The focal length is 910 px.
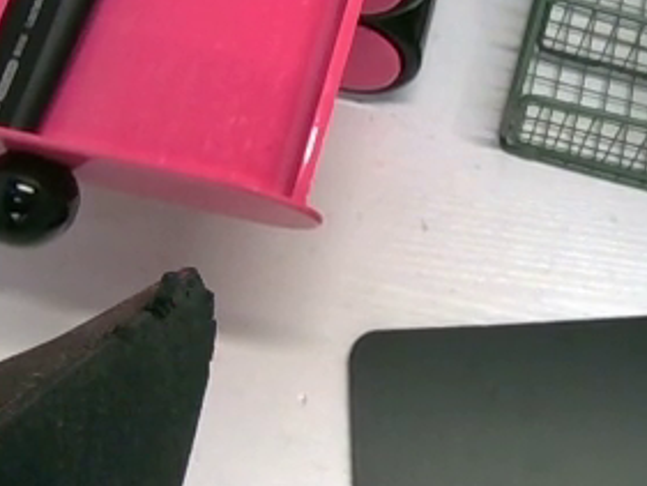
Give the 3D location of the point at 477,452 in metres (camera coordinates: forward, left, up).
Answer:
(0.370, -0.063, -0.084)

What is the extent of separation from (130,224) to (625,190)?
0.227 m

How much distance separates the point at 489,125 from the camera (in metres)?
0.436

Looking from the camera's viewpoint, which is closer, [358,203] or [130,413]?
[130,413]

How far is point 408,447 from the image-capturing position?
1.221 ft

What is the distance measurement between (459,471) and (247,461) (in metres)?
0.083

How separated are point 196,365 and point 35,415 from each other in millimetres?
49

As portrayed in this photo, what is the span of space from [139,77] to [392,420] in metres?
0.167

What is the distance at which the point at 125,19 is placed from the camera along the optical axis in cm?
32.2

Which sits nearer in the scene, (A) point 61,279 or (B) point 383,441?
(B) point 383,441

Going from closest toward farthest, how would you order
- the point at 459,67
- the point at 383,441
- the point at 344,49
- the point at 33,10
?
the point at 344,49 < the point at 33,10 < the point at 383,441 < the point at 459,67

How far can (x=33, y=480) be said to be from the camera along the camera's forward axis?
0.099 m

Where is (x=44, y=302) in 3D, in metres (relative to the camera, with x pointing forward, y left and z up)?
(0.403, 0.112, -0.023)

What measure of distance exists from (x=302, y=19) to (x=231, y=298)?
0.135 m

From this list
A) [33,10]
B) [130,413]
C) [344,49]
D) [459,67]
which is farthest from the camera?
[459,67]

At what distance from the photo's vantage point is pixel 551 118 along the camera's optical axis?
0.437 m

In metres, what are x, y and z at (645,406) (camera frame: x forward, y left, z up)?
(0.375, -0.136, -0.070)

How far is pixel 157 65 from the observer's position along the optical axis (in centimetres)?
31.8

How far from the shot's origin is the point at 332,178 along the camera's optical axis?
1.396 ft

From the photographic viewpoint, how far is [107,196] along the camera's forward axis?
423 millimetres

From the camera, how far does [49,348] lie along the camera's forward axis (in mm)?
117

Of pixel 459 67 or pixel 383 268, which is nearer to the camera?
pixel 383 268

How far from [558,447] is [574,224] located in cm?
10.4
